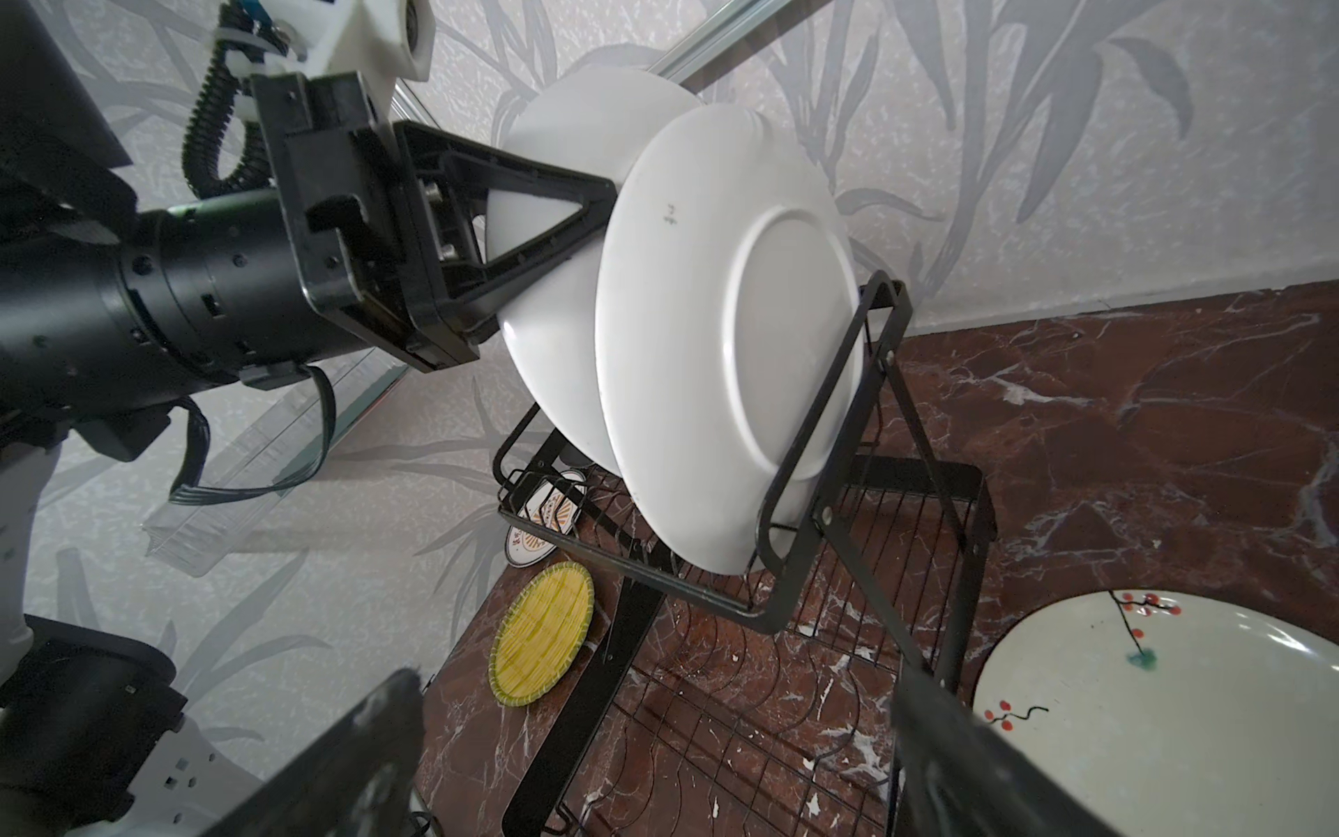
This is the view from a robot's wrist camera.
Give the true size of the white plate at (727, 277) along its longest axis.
[a] 16.3 cm
[b] 34.8 cm
[a] 16.3 cm
